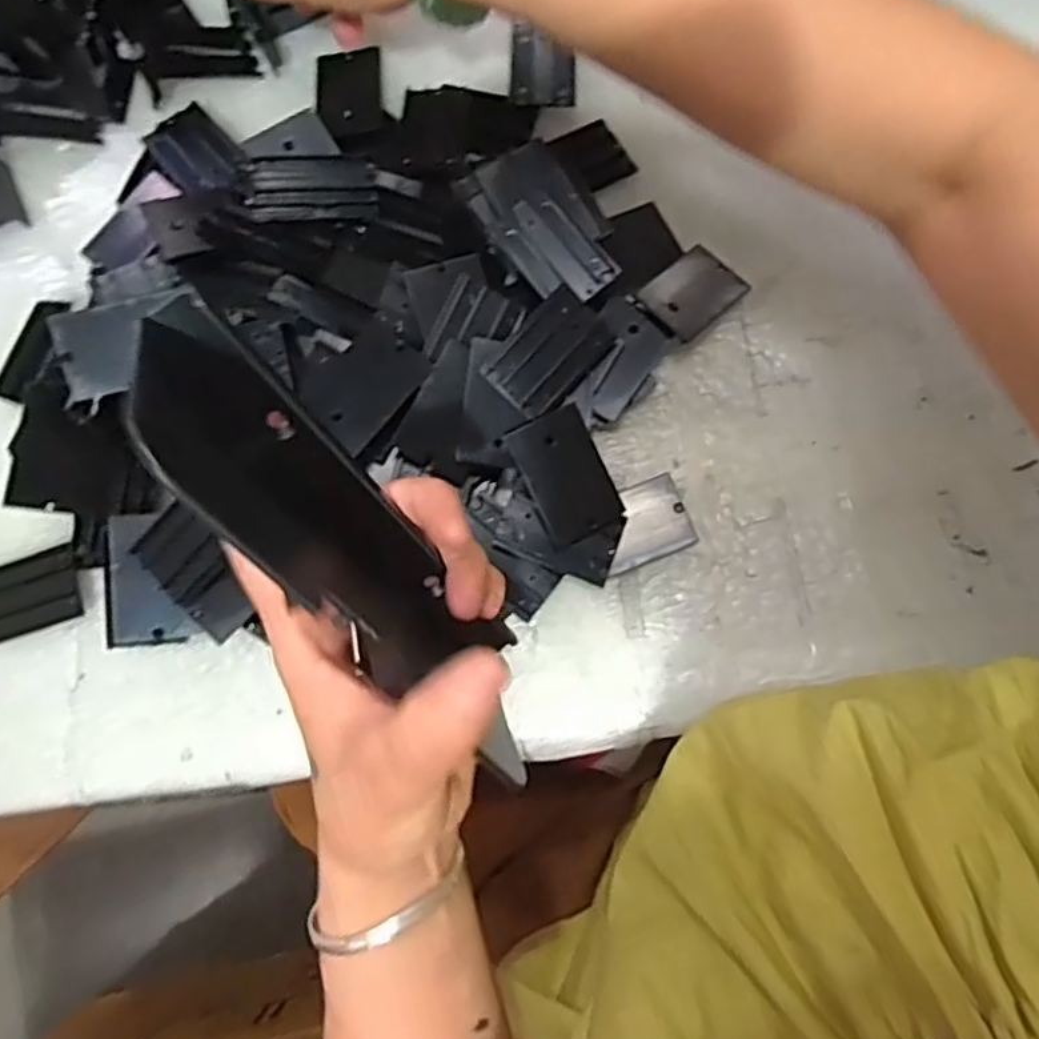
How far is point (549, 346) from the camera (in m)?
0.35
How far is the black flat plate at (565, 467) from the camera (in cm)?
35.6
